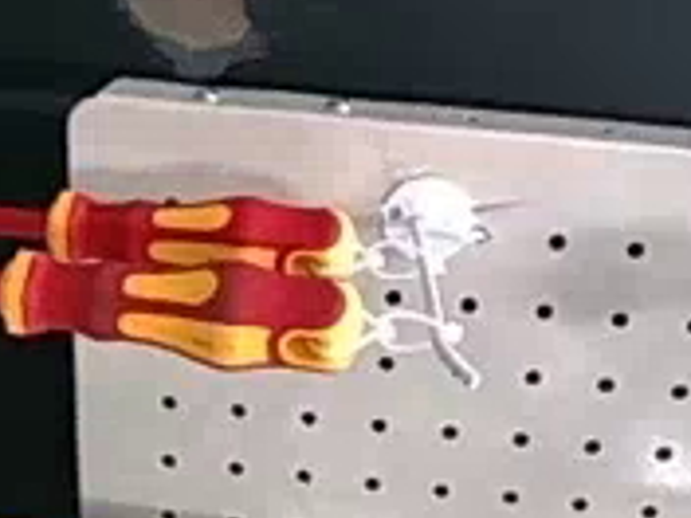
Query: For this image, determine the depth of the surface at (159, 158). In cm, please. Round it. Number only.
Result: 31
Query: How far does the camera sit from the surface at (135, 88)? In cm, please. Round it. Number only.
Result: 32
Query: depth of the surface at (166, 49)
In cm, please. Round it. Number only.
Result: 34
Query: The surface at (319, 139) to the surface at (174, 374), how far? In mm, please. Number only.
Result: 117
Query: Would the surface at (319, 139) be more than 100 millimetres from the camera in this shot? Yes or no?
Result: Yes.
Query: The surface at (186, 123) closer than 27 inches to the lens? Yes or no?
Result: Yes.
